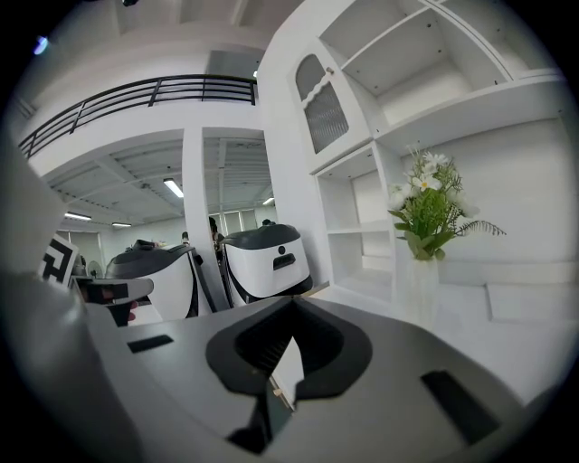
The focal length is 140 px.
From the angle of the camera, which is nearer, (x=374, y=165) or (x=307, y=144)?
(x=374, y=165)

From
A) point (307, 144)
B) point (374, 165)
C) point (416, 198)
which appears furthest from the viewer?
point (307, 144)

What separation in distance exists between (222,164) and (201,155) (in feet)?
4.116

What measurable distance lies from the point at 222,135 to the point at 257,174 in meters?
2.206

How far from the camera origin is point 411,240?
6.94 inches

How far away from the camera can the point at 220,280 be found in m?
1.252

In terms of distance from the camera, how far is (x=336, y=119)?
0.374m

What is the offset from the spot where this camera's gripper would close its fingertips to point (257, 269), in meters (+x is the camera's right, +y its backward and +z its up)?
(-0.194, -0.641, -0.164)

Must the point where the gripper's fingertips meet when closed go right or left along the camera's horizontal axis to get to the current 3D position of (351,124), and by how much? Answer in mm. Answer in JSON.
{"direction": "right", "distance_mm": 185}

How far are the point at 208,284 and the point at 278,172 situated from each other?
136.8 cm

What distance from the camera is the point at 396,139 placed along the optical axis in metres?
0.297

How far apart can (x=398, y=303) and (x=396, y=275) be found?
0.101m

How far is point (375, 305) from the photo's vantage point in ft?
1.220

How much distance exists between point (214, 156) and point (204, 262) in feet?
6.670

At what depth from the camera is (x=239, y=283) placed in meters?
0.781

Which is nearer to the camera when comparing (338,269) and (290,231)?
(338,269)

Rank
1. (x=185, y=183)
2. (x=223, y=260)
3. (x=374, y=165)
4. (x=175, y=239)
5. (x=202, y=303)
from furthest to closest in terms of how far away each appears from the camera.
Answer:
(x=175, y=239) > (x=185, y=183) > (x=223, y=260) > (x=202, y=303) > (x=374, y=165)

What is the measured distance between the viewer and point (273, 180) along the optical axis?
5.040 feet

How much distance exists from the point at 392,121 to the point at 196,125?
1.868m

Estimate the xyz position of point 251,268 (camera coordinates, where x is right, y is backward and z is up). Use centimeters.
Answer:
(-23.8, -74.6, -20.7)

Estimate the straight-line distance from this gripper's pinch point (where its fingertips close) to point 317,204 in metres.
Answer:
0.497

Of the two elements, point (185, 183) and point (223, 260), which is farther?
point (185, 183)

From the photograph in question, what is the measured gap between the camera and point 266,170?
342.4 centimetres

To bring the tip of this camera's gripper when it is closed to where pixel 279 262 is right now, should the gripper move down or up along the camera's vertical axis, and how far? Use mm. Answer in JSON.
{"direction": "down", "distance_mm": 134}

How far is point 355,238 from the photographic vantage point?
0.648 meters

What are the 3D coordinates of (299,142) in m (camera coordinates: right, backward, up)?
(0.056, -0.976, 0.713)

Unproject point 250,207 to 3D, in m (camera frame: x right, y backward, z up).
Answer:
(-1.641, -5.082, 0.936)
